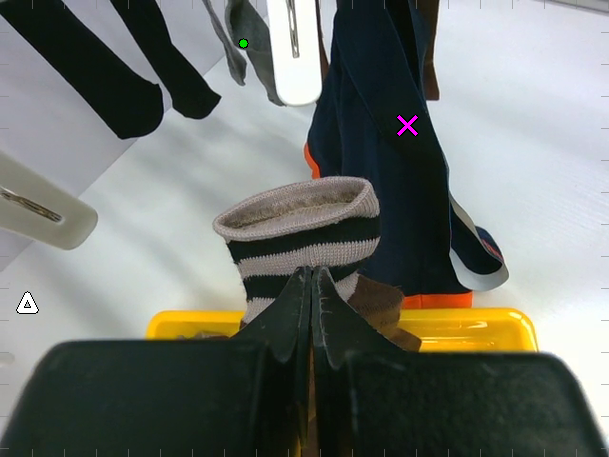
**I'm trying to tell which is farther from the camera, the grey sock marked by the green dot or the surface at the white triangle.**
surface at the white triangle

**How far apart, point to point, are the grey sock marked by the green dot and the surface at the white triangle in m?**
0.484

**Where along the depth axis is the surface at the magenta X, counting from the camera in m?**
0.208

